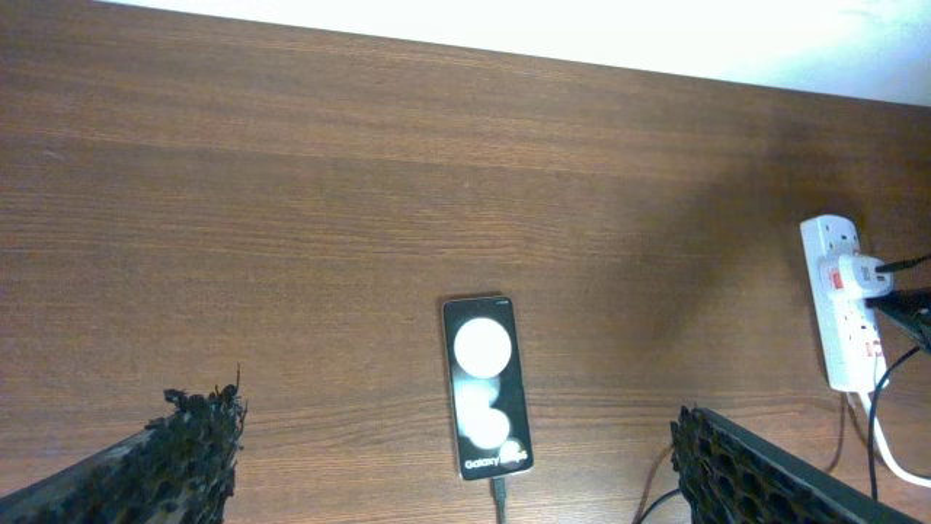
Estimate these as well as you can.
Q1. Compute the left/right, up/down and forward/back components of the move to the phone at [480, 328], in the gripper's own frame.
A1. right by 1.4 centimetres / down by 18.8 centimetres / forward by 31.6 centimetres

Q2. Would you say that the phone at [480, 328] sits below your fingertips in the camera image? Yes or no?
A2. no

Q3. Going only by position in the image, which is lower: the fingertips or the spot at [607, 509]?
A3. the spot at [607, 509]

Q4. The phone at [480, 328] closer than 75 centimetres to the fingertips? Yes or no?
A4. yes

